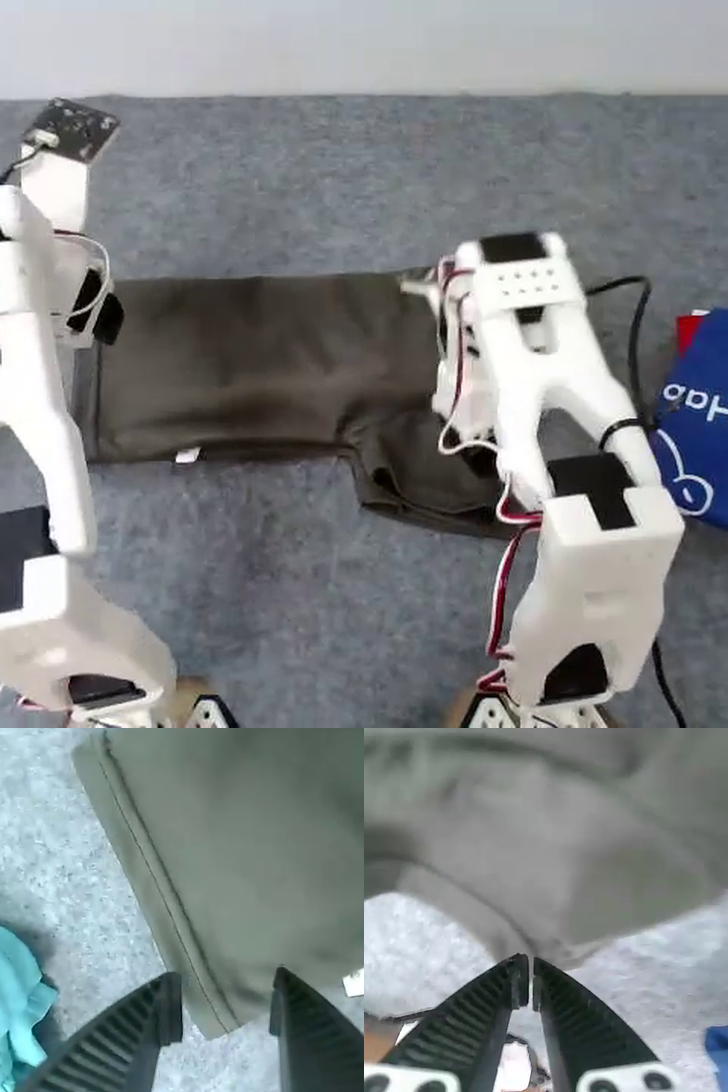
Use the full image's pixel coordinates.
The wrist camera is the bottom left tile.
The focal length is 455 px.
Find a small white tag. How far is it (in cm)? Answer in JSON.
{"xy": [359, 982], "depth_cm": 23.5}
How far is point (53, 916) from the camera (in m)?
0.245
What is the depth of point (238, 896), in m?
0.232
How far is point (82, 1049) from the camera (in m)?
0.099
